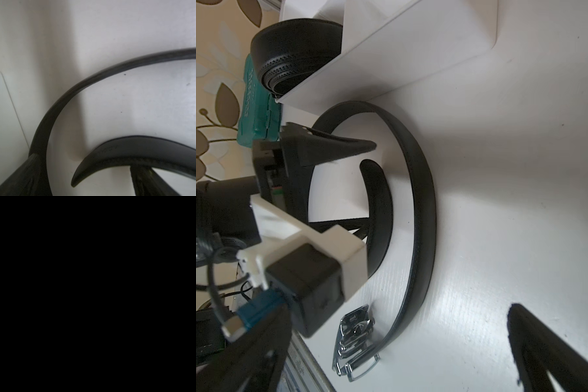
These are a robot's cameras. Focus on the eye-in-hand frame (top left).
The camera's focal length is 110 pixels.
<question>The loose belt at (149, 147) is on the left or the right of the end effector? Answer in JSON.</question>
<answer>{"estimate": "right"}</answer>
